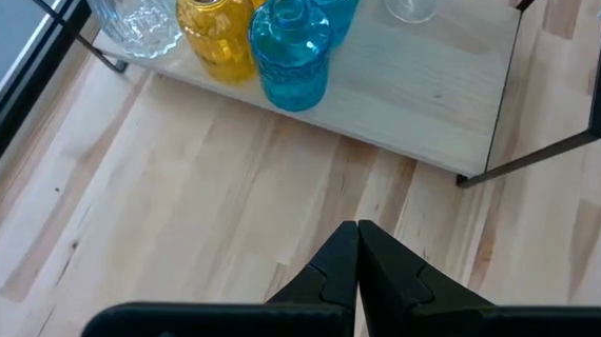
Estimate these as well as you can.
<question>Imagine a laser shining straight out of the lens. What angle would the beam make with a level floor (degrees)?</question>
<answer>76 degrees.</answer>
